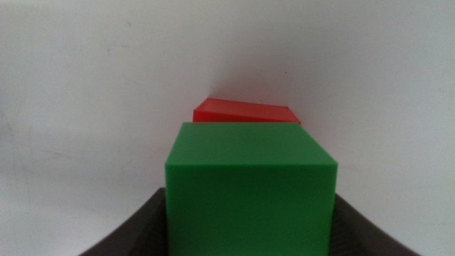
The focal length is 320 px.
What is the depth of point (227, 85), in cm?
19.0
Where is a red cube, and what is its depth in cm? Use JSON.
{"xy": [244, 112], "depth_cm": 16.5}
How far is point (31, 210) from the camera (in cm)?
21.8
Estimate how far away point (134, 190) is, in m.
0.210
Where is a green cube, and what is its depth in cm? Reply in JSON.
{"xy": [250, 185], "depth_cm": 9.8}
